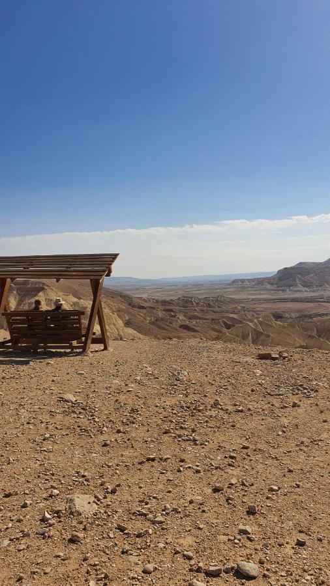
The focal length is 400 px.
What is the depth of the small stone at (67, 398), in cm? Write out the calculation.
Endpoints: (58, 397), (77, 399)
Real size ~ 36.1 cm
Apparent size = sqrt((77 - 58)**2 + (399 - 397)**2) = 19 px
Distance = focal length * real size / apparent size = 400 * 36.1 / 19 = 760.0 cm
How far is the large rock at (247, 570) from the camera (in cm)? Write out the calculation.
Endpoints: (236, 569), (259, 569)
Real size ~ 20.1 cm
Apparent size = 259 - 236 = 23 px
Distance = focal length * real size / apparent size = 400 * 20.1 / 23 = 349.6 cm
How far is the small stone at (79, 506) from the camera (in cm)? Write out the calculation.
Endpoints: (66, 505), (96, 505)
Real size ~ 34.4 cm
Apparent size = 96 - 66 = 30 px
Distance = focal length * real size / apparent size = 400 * 34.4 / 30 = 458.7 cm
